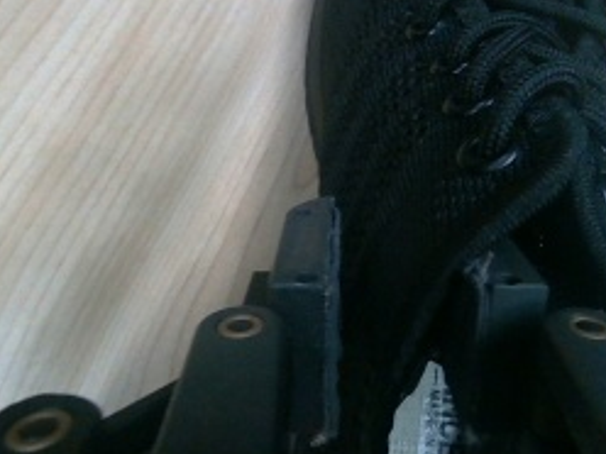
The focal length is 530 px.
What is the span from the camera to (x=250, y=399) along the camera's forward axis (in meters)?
0.061

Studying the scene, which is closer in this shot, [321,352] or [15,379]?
[321,352]

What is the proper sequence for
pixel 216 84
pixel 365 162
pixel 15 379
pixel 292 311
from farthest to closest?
pixel 216 84 → pixel 15 379 → pixel 365 162 → pixel 292 311

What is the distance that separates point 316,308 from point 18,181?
0.146m

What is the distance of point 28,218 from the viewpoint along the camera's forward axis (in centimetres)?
18.3

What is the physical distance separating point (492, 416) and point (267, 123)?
0.140 m

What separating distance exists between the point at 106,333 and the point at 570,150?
0.149 m

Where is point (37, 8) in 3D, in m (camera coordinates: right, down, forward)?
(-0.097, -0.080, 0.200)

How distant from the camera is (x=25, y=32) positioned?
19.7cm

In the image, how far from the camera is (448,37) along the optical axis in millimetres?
109

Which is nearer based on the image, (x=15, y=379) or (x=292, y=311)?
(x=292, y=311)

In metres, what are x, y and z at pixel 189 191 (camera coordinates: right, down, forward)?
(-0.039, -0.012, 0.188)

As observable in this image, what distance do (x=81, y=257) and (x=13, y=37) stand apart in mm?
86

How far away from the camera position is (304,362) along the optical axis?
0.271 ft

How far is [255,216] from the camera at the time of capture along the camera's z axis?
0.188 m

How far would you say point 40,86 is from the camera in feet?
0.634

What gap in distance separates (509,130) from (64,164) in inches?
6.01

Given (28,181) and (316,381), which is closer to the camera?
(316,381)

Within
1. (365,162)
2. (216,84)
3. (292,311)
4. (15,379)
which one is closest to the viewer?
(292,311)

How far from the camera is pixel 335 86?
150 mm

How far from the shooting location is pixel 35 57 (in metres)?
0.196

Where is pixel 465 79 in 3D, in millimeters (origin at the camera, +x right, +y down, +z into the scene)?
(31, -28, 98)
